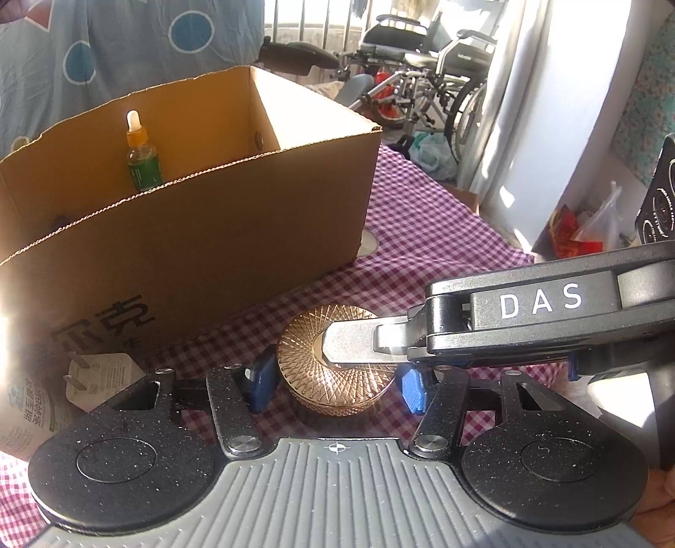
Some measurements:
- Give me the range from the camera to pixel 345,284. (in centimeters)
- about 22.3 cm
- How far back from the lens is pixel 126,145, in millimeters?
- about 234 mm
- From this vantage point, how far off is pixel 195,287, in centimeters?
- about 15.8 cm
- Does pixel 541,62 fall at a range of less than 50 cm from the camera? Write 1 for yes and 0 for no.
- 0
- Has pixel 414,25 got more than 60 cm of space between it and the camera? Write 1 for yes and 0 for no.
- 1
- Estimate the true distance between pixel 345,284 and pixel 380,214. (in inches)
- about 3.7 in
